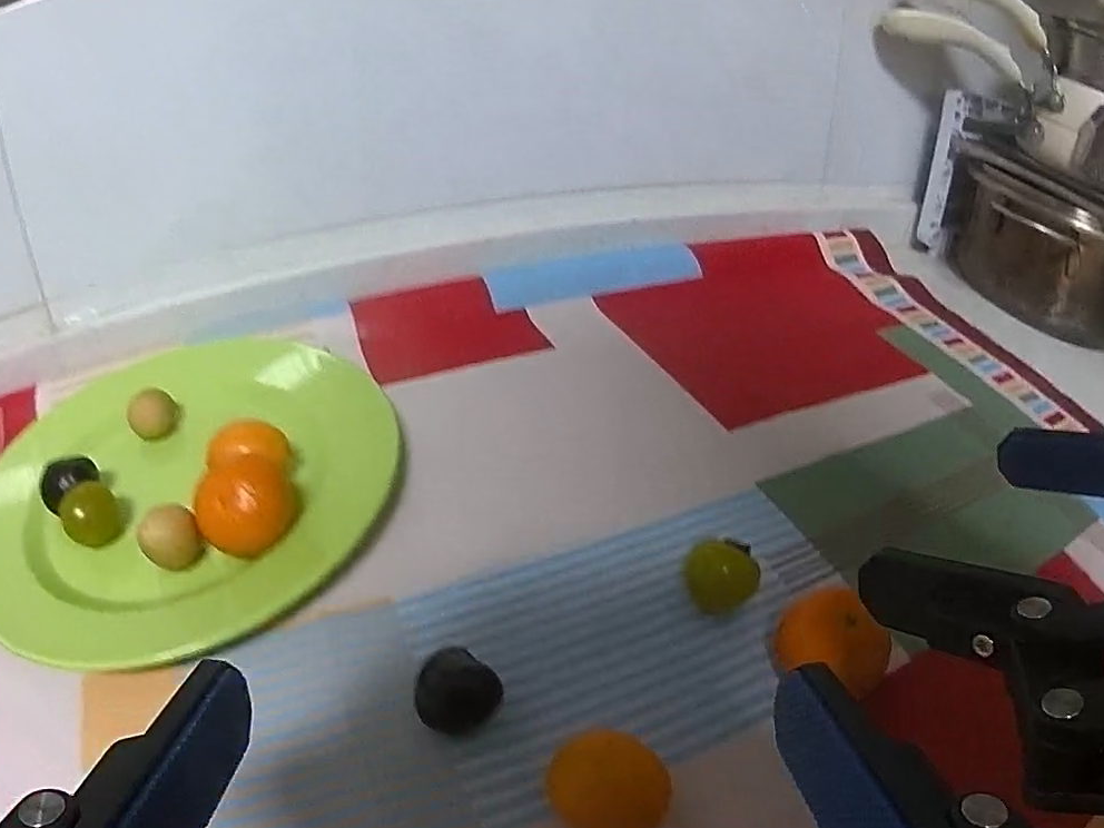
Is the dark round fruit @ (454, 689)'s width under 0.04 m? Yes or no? yes
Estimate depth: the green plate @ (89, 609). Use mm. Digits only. 230
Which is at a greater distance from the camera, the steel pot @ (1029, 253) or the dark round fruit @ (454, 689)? steel pot
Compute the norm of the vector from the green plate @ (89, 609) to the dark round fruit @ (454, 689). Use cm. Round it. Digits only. 15
